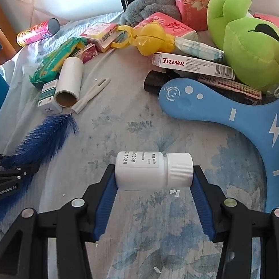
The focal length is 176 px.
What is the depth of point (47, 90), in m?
0.29
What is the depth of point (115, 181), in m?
0.11
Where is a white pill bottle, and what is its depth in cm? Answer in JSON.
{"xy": [152, 170], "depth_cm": 10.8}
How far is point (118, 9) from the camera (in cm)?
51.1
